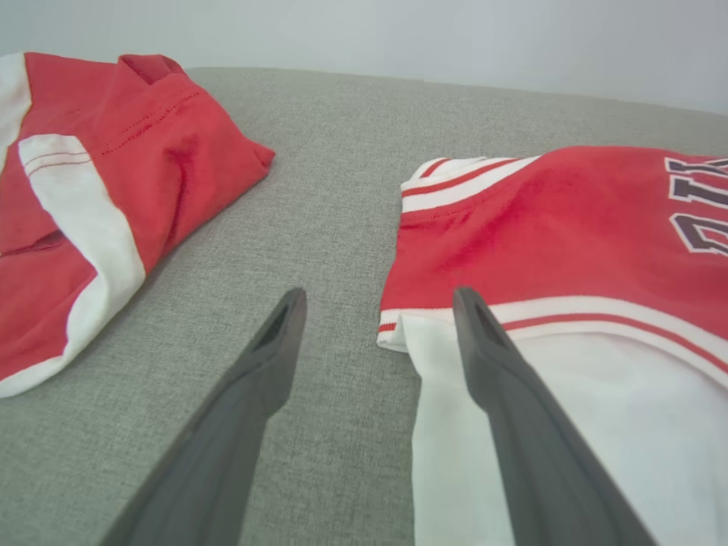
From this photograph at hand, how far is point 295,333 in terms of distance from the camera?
0.096 m

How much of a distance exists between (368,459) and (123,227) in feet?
0.506

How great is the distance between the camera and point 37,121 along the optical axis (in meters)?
0.247

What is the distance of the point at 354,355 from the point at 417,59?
1.462ft

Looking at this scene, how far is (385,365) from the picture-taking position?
15.1 cm

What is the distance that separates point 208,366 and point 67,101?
22.7 centimetres

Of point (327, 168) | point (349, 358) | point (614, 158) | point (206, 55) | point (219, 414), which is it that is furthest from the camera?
point (206, 55)

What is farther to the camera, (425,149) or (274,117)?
(274,117)

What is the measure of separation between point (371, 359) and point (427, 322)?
2.8 centimetres

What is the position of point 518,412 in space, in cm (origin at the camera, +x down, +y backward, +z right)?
(2.7, -6.9, 3.0)

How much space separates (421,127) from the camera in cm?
26.3

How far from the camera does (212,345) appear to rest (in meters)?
0.163

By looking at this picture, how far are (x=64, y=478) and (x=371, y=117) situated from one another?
270 millimetres

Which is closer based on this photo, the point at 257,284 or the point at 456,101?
the point at 257,284

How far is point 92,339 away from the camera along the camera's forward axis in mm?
161

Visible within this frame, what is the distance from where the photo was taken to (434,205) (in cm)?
18.5

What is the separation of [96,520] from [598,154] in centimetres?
27.0

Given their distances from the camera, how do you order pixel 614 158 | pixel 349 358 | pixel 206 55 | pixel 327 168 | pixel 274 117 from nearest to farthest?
pixel 349 358, pixel 614 158, pixel 327 168, pixel 274 117, pixel 206 55

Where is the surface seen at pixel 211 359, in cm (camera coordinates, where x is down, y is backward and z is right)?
(3.8, -15.9, -6.6)

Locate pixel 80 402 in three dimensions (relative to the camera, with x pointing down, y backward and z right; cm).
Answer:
(5.5, -15.3, -12.0)

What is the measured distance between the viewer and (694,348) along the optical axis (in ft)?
0.396

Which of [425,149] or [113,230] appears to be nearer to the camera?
[113,230]

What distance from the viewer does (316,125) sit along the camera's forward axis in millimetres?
273
